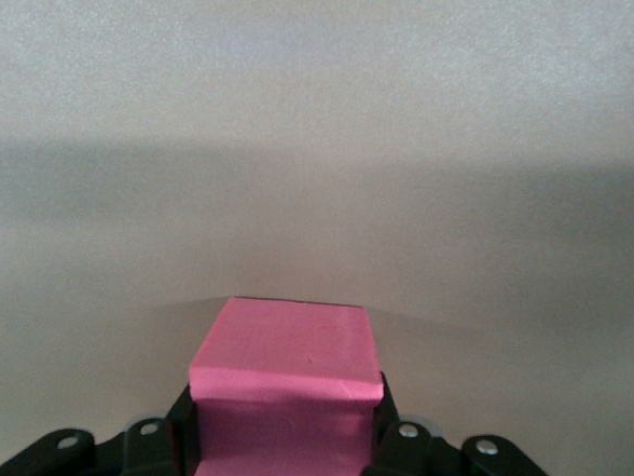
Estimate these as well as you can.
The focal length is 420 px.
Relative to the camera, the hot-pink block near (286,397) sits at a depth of 130 mm.
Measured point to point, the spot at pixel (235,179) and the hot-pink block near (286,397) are 85 mm apart.
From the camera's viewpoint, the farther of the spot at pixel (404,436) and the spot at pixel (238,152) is the spot at pixel (238,152).
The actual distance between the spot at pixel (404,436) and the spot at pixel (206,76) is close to 138 mm.
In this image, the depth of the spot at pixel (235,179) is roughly 167 mm.
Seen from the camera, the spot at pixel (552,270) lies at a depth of 174 mm.
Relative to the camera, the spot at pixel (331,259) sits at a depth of 175 mm.
